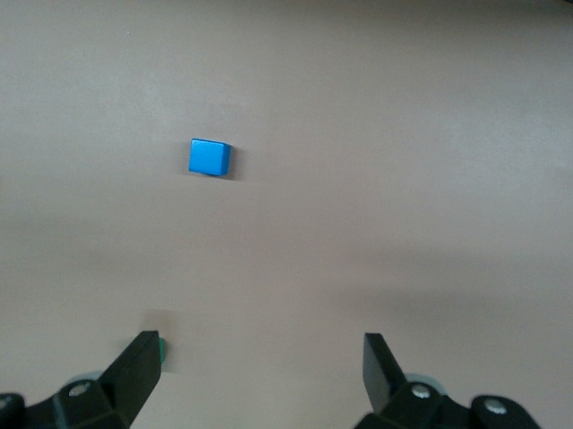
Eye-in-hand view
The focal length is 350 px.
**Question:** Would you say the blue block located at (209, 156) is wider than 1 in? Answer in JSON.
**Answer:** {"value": true}

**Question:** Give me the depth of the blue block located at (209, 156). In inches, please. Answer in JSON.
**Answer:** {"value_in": 20.5}

